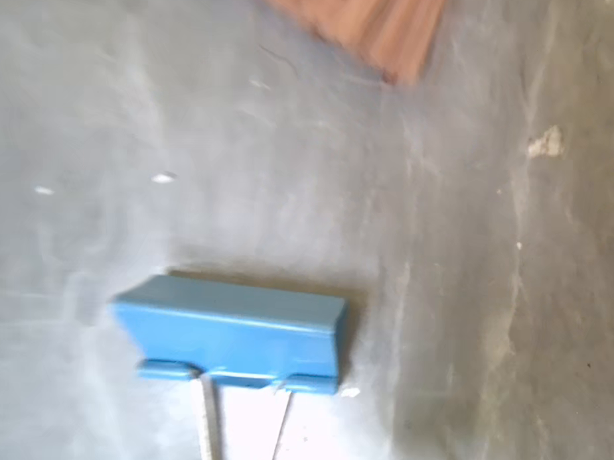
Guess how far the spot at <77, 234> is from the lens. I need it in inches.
5.6in.

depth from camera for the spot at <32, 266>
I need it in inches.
5.7in.

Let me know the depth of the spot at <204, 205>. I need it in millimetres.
135mm.

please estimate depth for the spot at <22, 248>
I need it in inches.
5.7in.

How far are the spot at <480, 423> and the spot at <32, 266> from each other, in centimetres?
13.0cm.

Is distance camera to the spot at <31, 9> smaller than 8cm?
No.

